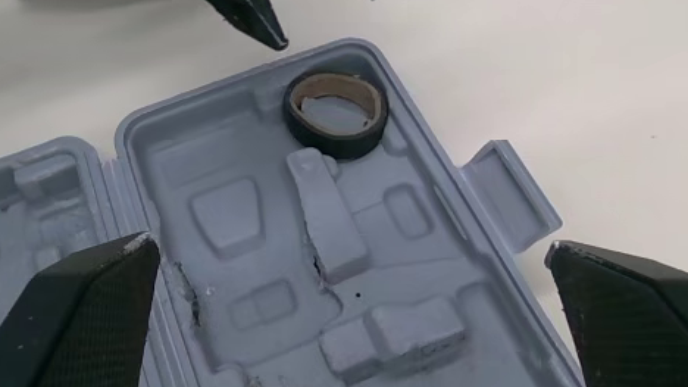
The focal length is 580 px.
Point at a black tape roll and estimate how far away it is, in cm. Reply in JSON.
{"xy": [315, 86], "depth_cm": 24.9}
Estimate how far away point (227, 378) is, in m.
0.191
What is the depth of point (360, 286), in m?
0.213
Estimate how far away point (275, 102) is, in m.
0.246
